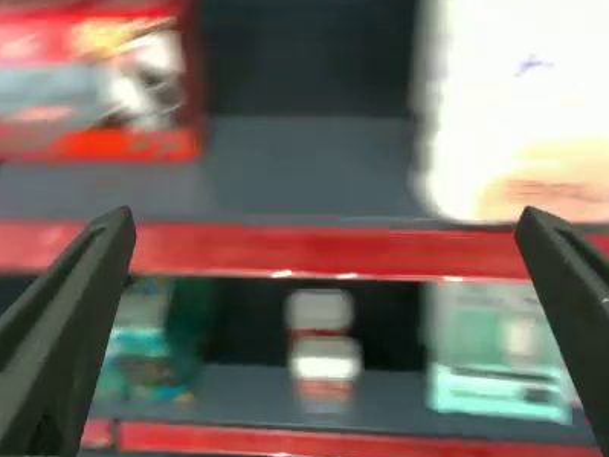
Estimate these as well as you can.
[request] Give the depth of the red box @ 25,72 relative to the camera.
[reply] 0.365 metres
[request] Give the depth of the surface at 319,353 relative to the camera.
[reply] 0.642 metres
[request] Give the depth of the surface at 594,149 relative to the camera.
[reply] 0.314 metres
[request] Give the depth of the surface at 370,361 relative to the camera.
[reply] 0.719 metres
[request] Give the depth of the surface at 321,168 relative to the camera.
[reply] 0.410 metres
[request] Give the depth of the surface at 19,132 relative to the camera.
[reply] 0.403 metres
